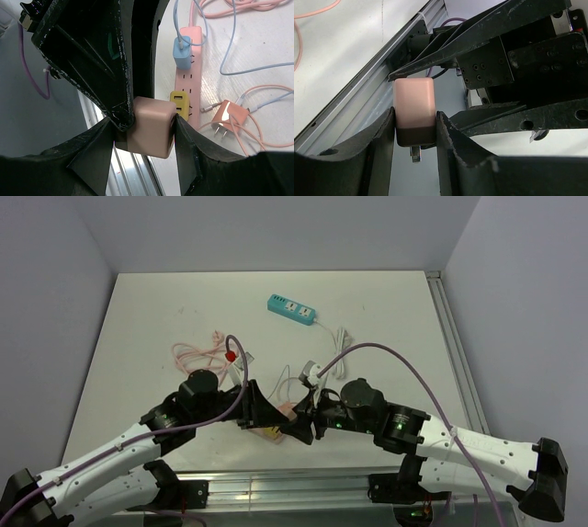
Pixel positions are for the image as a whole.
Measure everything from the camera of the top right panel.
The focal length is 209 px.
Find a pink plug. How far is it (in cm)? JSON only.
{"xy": [413, 100], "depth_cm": 13.3}
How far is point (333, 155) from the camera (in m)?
0.069
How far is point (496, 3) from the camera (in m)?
0.640
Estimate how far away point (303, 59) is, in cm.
27.5
